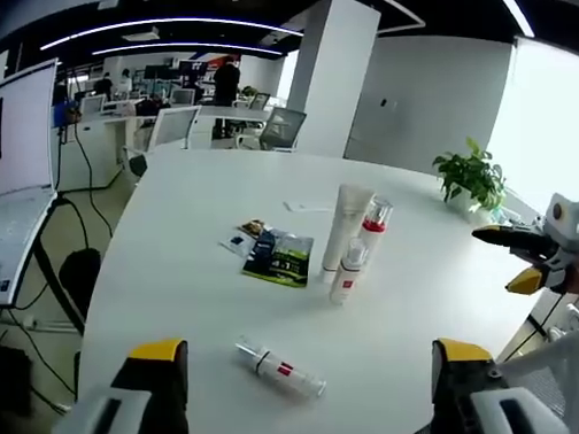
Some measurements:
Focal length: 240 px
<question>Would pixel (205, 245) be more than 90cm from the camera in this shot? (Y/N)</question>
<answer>N</answer>
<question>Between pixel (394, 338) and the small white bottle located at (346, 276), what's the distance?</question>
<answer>approximately 13.6cm</answer>
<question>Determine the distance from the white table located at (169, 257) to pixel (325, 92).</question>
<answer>approximately 284.6cm</answer>
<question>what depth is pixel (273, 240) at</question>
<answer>approximately 51.5cm</answer>
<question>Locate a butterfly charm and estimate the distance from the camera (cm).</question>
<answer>I can't find the butterfly charm in this picture.</answer>
